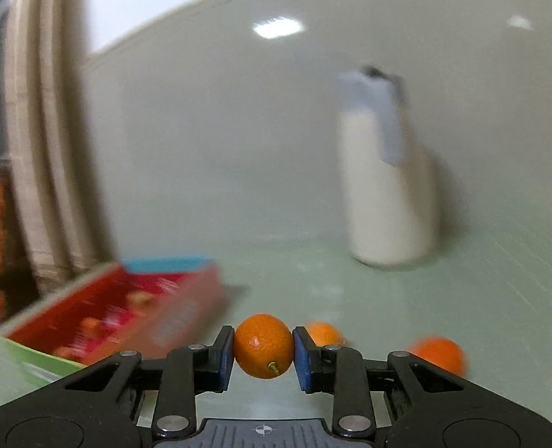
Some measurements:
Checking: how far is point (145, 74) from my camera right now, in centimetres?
59.7 cm
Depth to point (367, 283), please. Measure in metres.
0.367 m
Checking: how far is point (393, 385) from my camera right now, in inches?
3.0 in
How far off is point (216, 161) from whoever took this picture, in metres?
0.596 m
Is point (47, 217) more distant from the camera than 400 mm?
Yes
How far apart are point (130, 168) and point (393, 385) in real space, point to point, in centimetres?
71.4 cm
